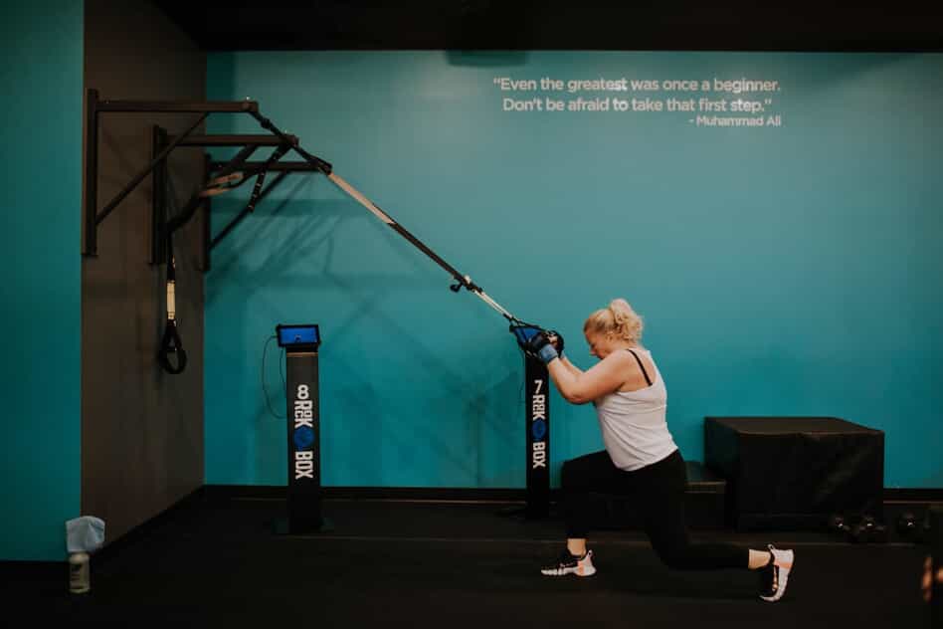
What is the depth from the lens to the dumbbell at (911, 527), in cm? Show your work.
Edges: (910, 512), (910, 542)
Actual size across the line of sight ≈ 16.0 cm
Apparent size = 542 − 512 = 30 px
Focal length ≈ 720 px
Distance from the camera = focal length × actual size ÷ apparent size = 720 × 16.0 ÷ 30 = 384.0 cm
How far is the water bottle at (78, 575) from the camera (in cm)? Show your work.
Edges: (79, 552), (79, 594)
Actual size across the line of sight ≈ 18.0 cm
Apparent size = 594 − 552 = 42 px
Distance from the camera = focal length × actual size ÷ apparent size = 720 × 18.0 ÷ 42 = 308.6 cm
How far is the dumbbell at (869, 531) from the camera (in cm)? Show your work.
Edges: (851, 532), (887, 532)
Actual size across the line of sight ≈ 19.3 cm
Apparent size = 887 − 851 = 36 px
Distance from the camera = focal length × actual size ÷ apparent size = 720 × 19.3 ÷ 36 = 386.0 cm
